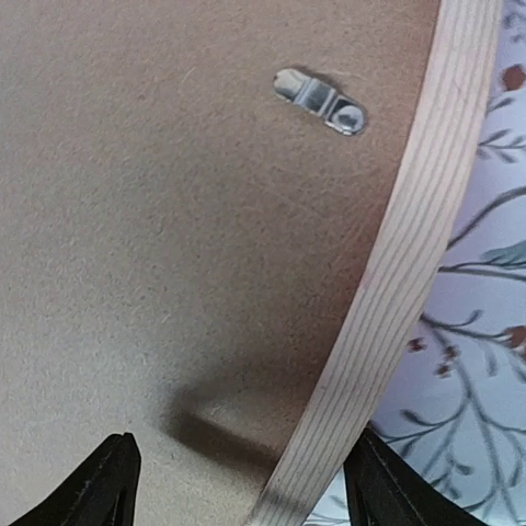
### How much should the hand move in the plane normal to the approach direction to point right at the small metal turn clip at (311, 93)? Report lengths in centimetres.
Right 1.8 cm and up 8.8 cm

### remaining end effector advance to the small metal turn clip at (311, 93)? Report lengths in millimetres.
33 mm

